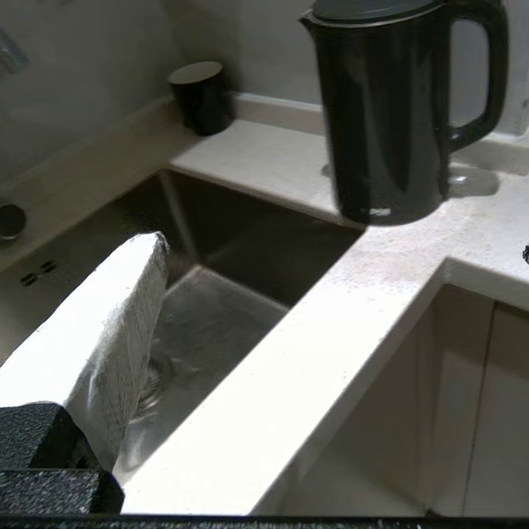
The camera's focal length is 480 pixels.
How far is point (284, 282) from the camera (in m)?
0.747
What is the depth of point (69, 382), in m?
0.077
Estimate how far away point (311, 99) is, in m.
0.735
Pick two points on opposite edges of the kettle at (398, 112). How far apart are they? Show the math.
True size ≈ 18.2 cm
Edges: (324, 112), (501, 112)
Size in pixels = 501 − 324 = 177 px
